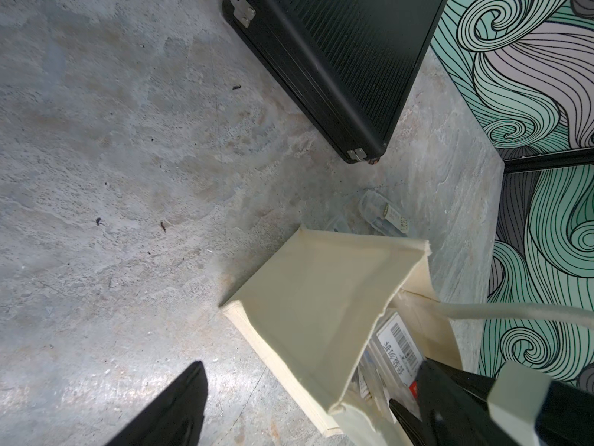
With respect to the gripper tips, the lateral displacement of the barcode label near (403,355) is 0.082 metres right.
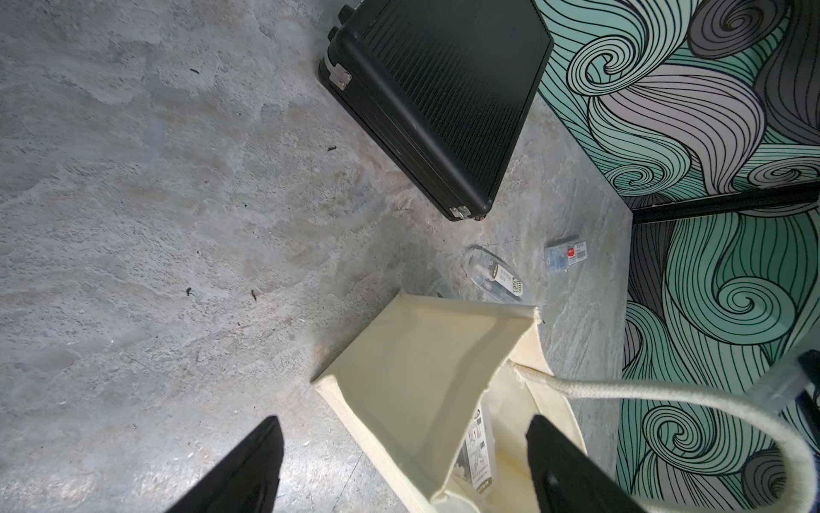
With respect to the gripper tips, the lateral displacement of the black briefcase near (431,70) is 0.025 metres right.
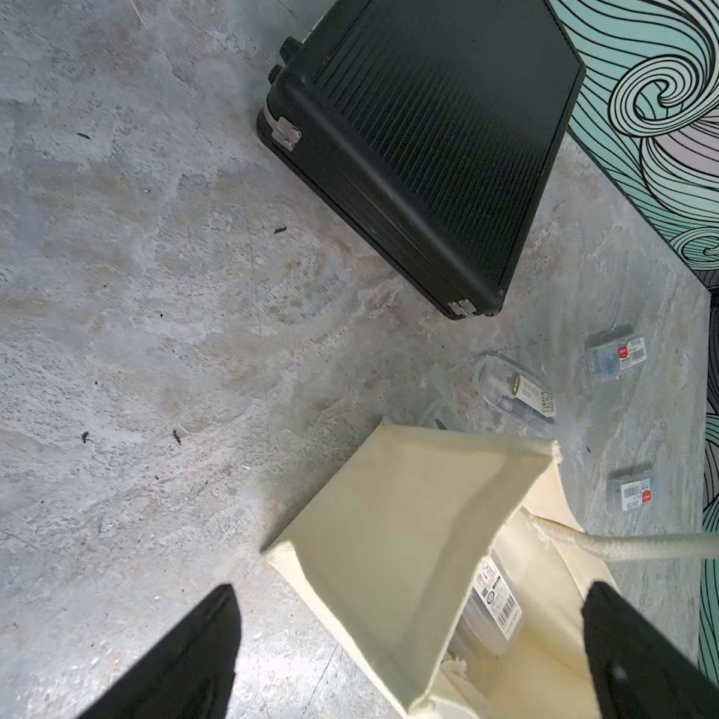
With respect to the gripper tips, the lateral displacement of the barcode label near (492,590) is 0.060 metres right.
